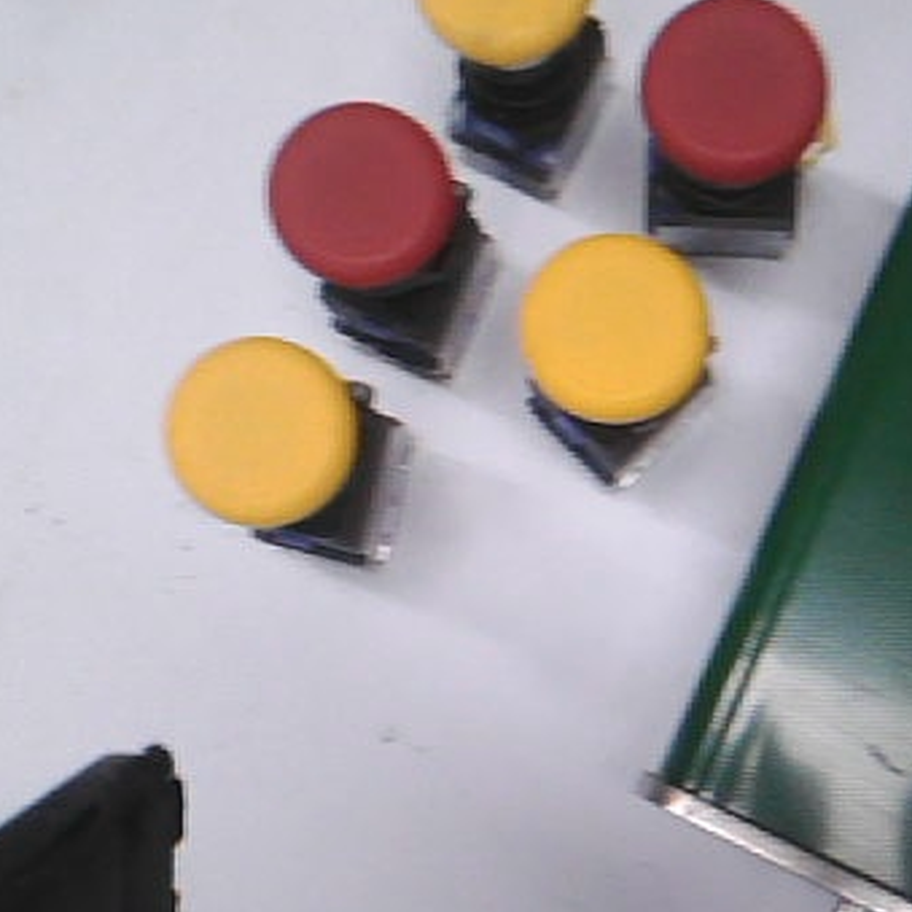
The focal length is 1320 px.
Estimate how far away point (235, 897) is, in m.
0.32
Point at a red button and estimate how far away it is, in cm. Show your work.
Location: (359, 189)
Edges: (321, 114), (402, 278)
Size in the image = sqrt((402 - 321)**2 + (278 - 114)**2) = 183 px
Actual size ~ 3.8 cm
Depth = focal length * actual size / size in the image = 1320 * 3.8 / 183 = 27.4 cm
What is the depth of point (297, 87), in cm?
35.2
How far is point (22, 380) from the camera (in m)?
0.34
